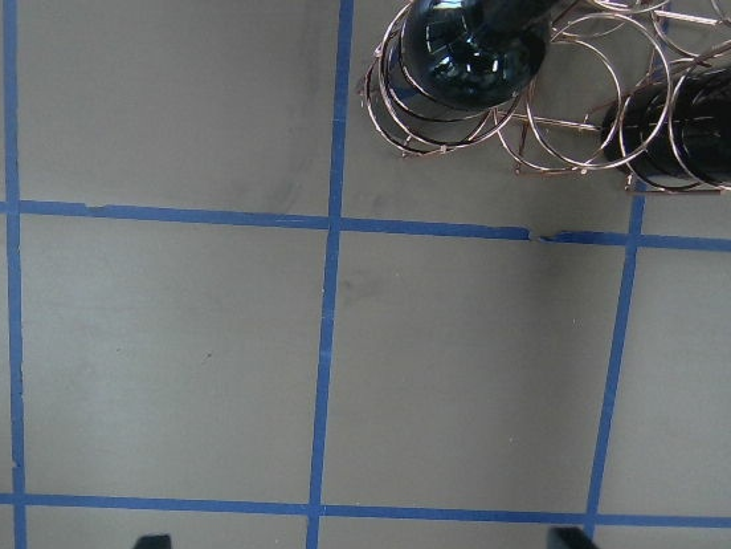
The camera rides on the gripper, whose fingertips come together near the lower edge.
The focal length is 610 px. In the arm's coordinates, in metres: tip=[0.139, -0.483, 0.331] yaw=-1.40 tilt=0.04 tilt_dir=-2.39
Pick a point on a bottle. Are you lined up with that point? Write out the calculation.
Bottle: at (699, 113)
Where the gripper would land: (316, 338)
Error right in the picture ≈ 0.215 m
Error up in the picture ≈ 0.146 m
Picture right, in the arm's axes = (cos(yaw), sin(yaw)) = (cos(-1.40), sin(-1.40)) = (0.170, -0.985)
Picture up, in the arm's axes = (-sin(yaw), cos(yaw)) = (0.985, 0.170)
Move = error right × picture right + error up × picture up = 0.215 × (0.170, -0.985) + 0.146 × (0.985, 0.170) = (0.180, -0.187) m
Goal = tip + move = (0.139, -0.483) + (0.180, -0.187) = (0.319, -0.670) m
Distance to move = √(0.180² + (-0.187)²) = 0.260 m
Lined up (within 0.02 m)? 0.260 ≥ 0.02, so no
